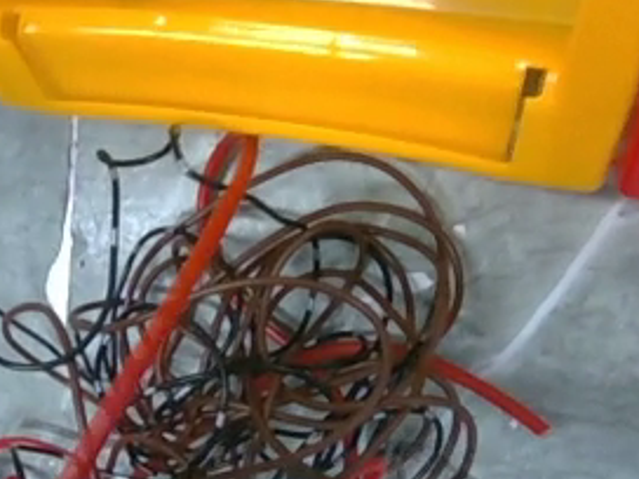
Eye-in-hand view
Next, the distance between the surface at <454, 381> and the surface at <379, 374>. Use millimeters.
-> 18 mm
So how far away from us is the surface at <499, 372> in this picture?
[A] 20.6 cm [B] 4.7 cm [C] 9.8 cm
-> [A]
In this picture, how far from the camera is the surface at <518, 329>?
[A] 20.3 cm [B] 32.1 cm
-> [A]
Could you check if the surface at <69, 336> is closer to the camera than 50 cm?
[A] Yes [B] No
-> [A]
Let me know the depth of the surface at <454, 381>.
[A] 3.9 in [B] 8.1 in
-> [B]
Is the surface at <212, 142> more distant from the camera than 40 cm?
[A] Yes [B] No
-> [B]
